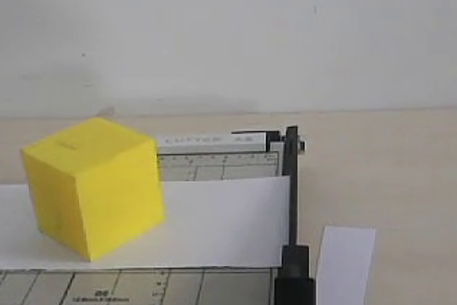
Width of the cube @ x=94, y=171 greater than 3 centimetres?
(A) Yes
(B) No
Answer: A
